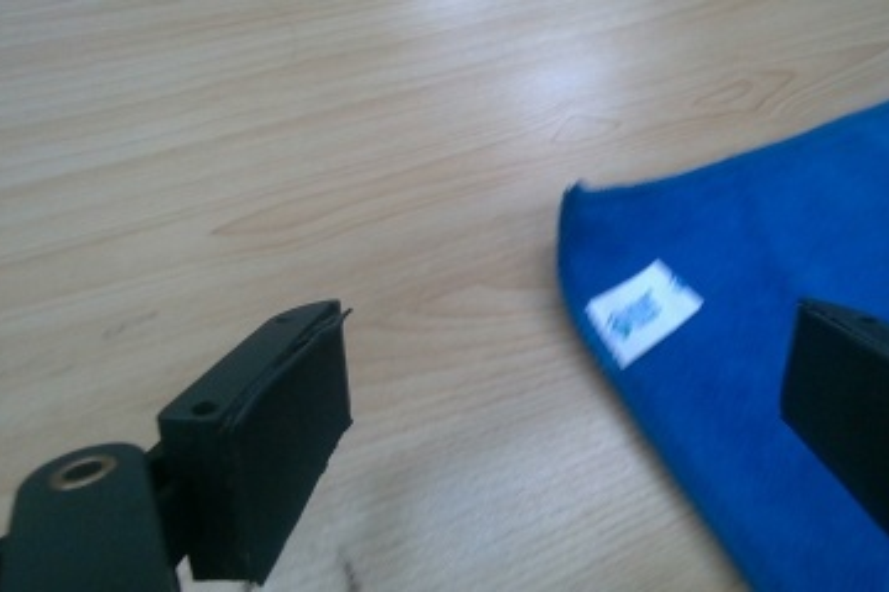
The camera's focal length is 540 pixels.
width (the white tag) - 2 centimeters
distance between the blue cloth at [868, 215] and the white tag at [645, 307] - 10 centimeters
